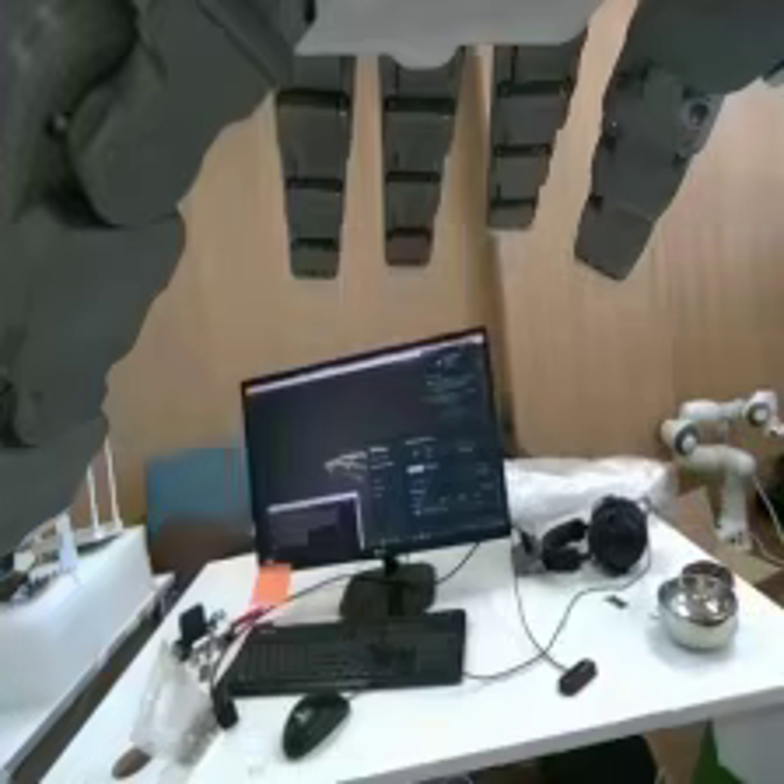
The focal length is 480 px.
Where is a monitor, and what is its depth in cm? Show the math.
Location: (390, 453)
Edges: (251, 477), (497, 442)
Apparent span = sqrt((497 - 251)**2 + (477 - 442)**2) = 248 px
Actual span ~ 52.9 cm
Depth = focal length * actual span / apparent span = 480 * 52.9 / 248 = 102.4 cm
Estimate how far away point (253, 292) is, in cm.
264.0
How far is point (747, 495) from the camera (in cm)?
236.2
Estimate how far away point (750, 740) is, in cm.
67.2
